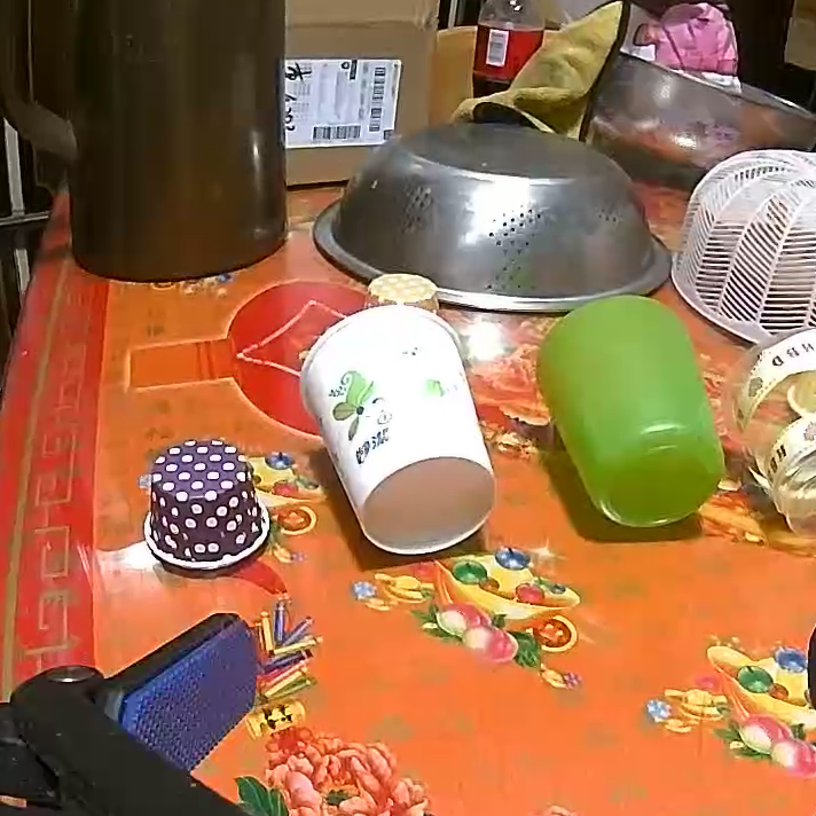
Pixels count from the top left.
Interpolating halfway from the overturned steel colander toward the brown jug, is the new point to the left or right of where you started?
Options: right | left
left
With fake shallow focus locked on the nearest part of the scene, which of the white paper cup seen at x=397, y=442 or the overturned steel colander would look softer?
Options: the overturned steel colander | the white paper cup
the overturned steel colander
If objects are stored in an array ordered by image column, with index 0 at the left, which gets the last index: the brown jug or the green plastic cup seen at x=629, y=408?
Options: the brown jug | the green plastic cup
the green plastic cup
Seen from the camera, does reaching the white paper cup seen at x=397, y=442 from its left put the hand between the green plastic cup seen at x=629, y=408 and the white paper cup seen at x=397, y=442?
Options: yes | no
no
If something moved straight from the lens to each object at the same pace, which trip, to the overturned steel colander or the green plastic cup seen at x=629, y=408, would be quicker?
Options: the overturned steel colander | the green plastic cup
the green plastic cup
